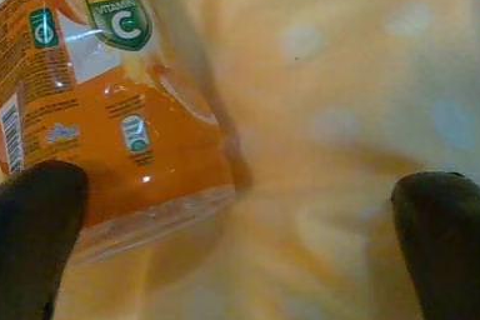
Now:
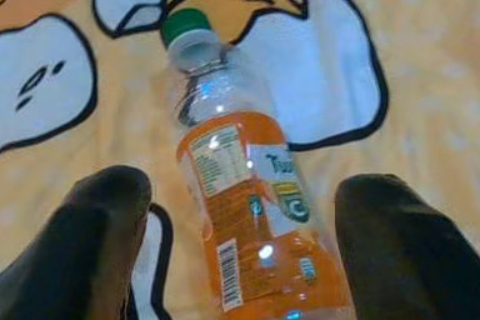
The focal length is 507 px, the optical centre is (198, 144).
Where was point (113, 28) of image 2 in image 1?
out of view
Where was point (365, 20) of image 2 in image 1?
out of view
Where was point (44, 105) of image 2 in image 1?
out of view
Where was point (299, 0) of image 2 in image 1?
out of view
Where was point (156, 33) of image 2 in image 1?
out of view
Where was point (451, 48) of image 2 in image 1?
out of view
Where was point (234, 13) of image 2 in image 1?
out of view
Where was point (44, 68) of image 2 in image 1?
out of view
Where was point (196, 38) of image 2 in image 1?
out of view
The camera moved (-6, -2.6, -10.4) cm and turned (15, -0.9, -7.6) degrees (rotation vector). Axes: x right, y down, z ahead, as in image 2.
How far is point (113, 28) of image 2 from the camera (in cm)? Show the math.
Match in image 1: out of view, so can't triangulate
Estimated depth: about 35.1 cm
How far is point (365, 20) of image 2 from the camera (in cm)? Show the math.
Match in image 1: out of view, so can't triangulate
Estimated depth: about 31.5 cm
